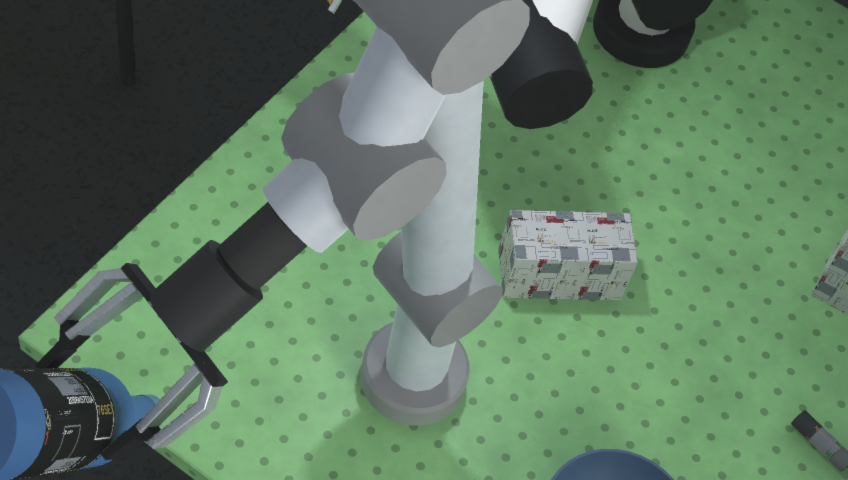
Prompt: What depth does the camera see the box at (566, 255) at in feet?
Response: Close to 5.1 feet.

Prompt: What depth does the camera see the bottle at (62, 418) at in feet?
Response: Close to 3.3 feet.

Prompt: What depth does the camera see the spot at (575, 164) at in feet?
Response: Close to 5.6 feet.

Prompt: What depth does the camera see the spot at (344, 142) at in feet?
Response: Close to 3.4 feet.

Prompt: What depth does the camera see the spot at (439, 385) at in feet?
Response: Close to 4.9 feet.

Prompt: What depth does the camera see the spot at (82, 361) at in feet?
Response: Close to 4.9 feet.

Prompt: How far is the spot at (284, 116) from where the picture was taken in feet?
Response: Depth: 5.6 feet.

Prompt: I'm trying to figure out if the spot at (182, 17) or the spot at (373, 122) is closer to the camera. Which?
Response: It looks like the spot at (373, 122) is nearer.

